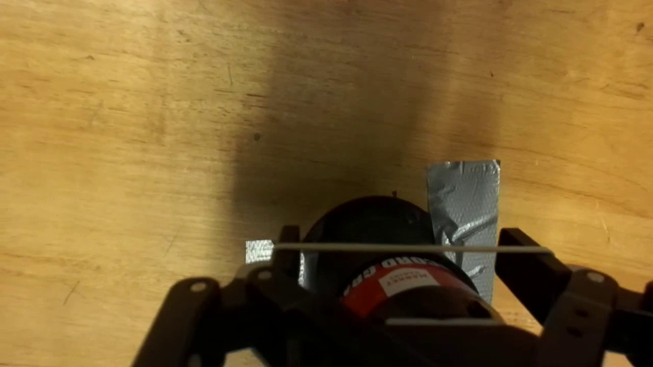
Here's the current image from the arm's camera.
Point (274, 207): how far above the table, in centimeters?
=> 0.0 cm.
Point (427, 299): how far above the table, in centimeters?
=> 10.3 cm.
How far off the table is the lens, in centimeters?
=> 22.8 cm.
